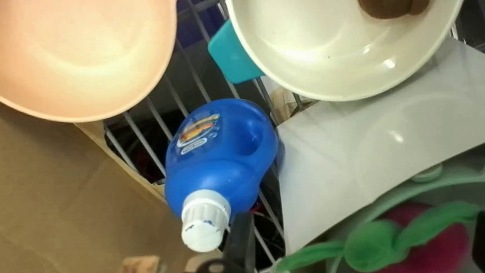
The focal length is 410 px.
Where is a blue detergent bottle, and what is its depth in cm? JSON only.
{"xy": [221, 153], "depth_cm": 22.4}
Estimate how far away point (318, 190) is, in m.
0.21
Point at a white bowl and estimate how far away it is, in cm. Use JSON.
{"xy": [337, 54], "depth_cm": 27.5}
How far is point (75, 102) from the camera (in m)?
0.24
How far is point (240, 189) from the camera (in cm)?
22.1
